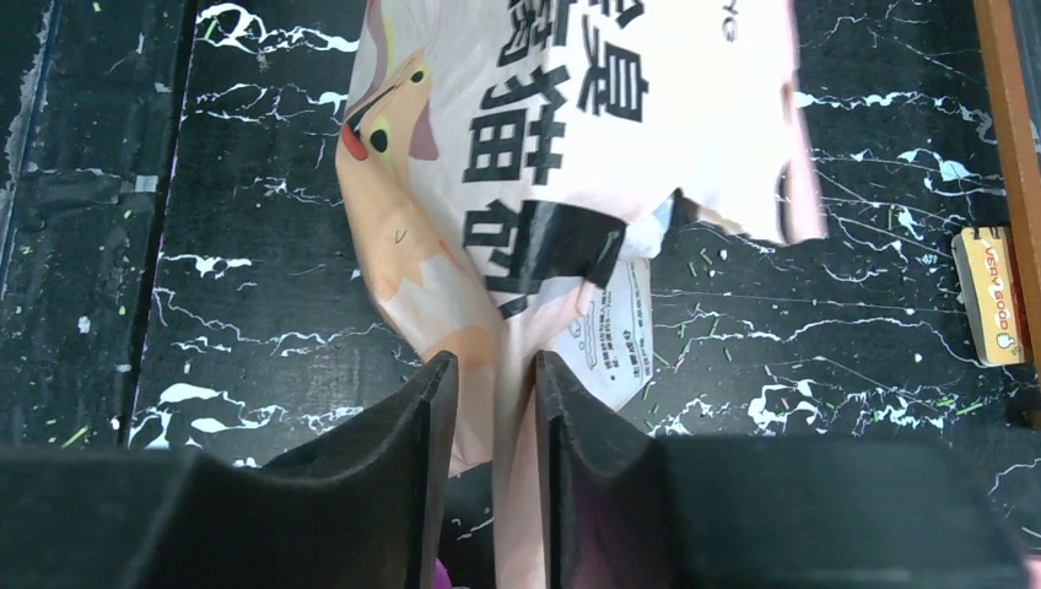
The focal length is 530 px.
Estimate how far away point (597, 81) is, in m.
0.123
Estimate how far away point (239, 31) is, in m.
0.287
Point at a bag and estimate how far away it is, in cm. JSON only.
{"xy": [527, 136], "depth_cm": 11.9}
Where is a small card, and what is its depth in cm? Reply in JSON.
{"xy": [991, 295], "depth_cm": 29.9}
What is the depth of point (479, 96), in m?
0.133
